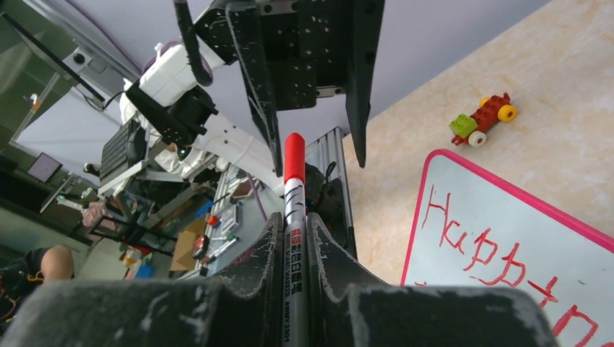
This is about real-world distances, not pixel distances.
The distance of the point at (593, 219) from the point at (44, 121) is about 4.06 m.
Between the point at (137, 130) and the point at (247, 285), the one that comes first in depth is the point at (247, 285).
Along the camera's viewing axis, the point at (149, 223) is 3.47 m out.
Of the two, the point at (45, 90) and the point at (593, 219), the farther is the point at (45, 90).
